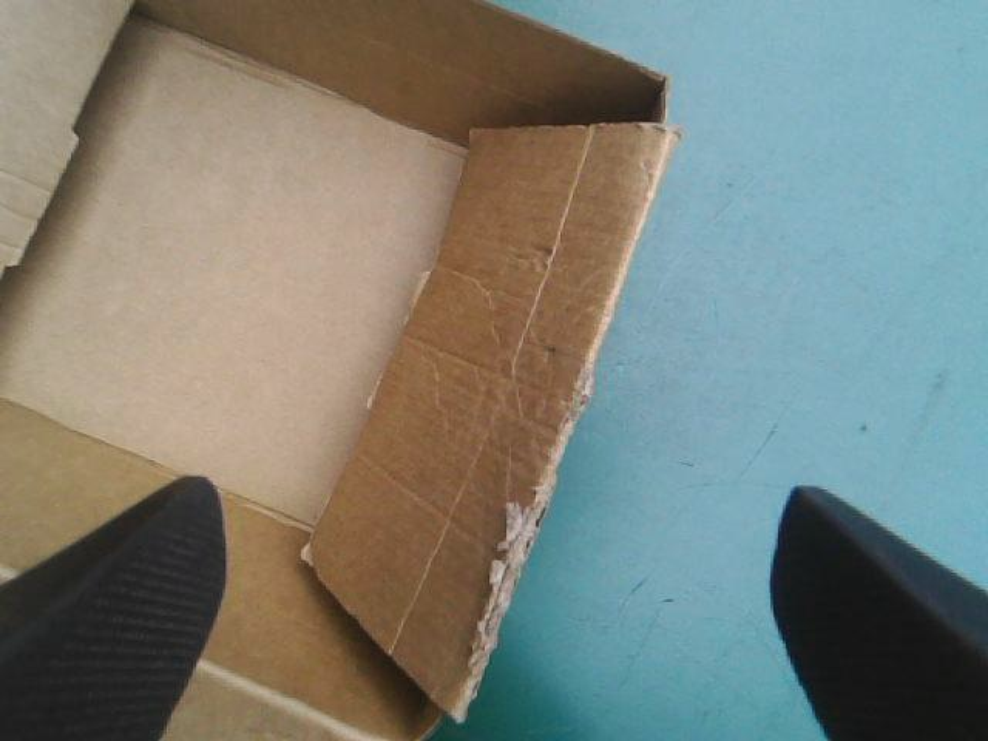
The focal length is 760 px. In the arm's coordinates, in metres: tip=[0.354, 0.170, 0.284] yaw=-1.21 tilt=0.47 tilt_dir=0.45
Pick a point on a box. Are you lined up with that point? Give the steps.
Box: at (317, 278)
Where the gripper would land: (515, 459)
Error right in the image: about -0.086 m
Error up in the image: about 0.076 m
Image right, in the arm's axes = (cos(yaw), sin(yaw)) = (cos(-1.21), sin(-1.21)) = (0.353, -0.936)
Image up, in the arm's axes = (-sin(yaw), cos(yaw)) = (0.936, 0.353)
Move = error right * image right + error up * image up = -0.086 * (0.353, -0.936) + 0.076 * (0.936, 0.353) = (0.041, 0.107) m
Target = tip + move = (0.354, 0.170) + (0.041, 0.107) = (0.395, 0.277) m
Distance to move = sqrt(0.041^2 + 0.107^2) = 0.115 m
Lined up (within 0.02 m)? 0.115 >= 0.02, so no
